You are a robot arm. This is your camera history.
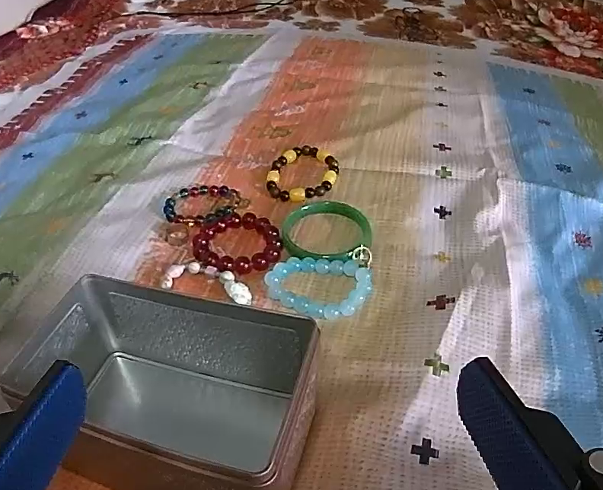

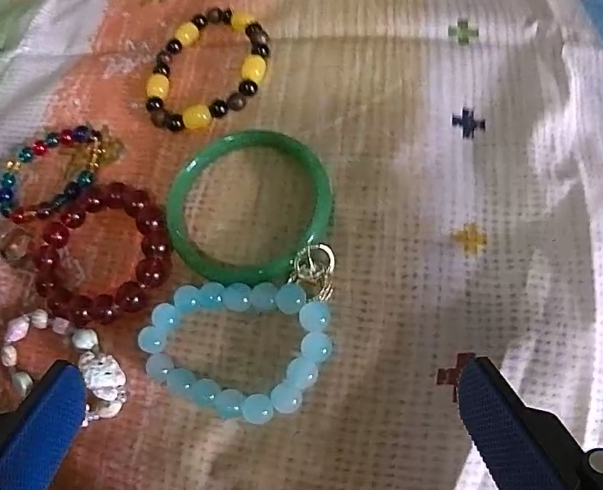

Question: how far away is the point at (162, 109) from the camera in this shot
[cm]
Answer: 22.6 centimetres

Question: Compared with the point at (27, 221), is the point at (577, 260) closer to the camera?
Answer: yes

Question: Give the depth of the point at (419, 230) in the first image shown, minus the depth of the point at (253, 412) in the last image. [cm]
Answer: 21.8 centimetres

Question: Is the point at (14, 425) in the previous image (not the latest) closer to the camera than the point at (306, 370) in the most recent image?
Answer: yes

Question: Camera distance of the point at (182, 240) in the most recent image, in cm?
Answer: 19.5 centimetres

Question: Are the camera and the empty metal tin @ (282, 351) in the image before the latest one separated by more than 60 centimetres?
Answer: no

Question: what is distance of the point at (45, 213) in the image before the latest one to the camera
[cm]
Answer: 40.0 centimetres

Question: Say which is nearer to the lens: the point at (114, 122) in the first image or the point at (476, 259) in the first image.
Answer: the point at (476, 259) in the first image

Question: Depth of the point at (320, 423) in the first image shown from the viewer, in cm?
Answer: 25.0 centimetres

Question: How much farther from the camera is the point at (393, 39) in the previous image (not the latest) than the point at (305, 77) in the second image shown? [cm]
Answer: 54.8 centimetres

